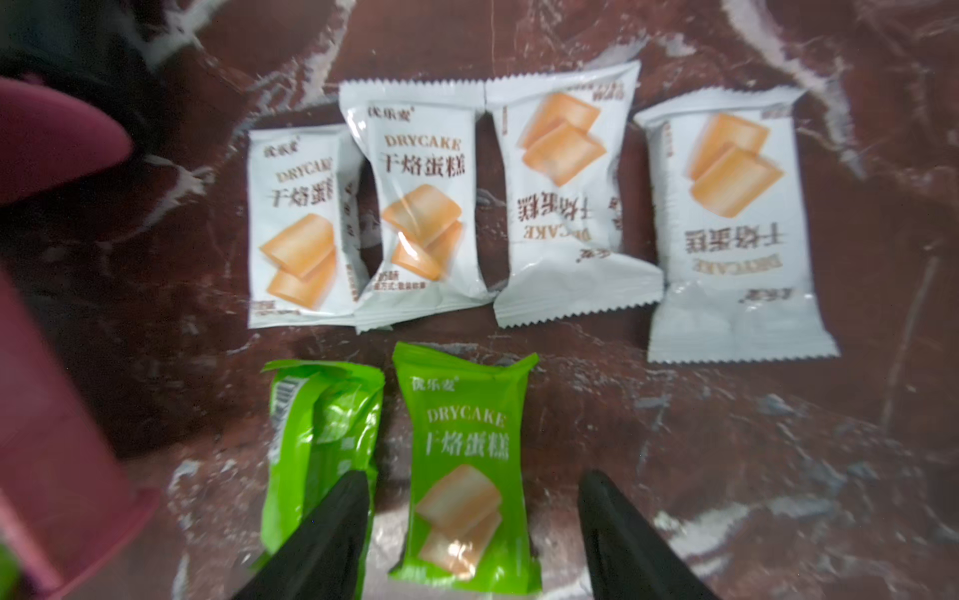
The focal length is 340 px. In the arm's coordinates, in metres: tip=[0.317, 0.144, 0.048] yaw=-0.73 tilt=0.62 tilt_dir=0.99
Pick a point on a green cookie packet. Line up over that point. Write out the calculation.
Green cookie packet: at (467, 538)
Where the gripper would land: (478, 466)
Offset right in the image ≈ -0.003 m
Offset up in the image ≈ -0.022 m
Image right, in the arm's axes = (cos(yaw), sin(yaw)) = (cos(-0.73), sin(-0.73)) = (0.745, -0.667)
Image up, in the arm's axes = (-sin(yaw), cos(yaw)) = (0.667, 0.745)
Move = offset right × image right + offset up × image up = -0.003 × (0.745, -0.667) + (-0.022) × (0.667, 0.745) = (-0.017, -0.014) m
Goal = tip + move = (0.317, 0.144) + (-0.017, -0.014) = (0.300, 0.130) m
Distance to move = √((-0.017)² + (-0.014)²) = 0.022 m
Lined up to begin with (within 0.02 m)? 0.022 ≥ 0.02, so no
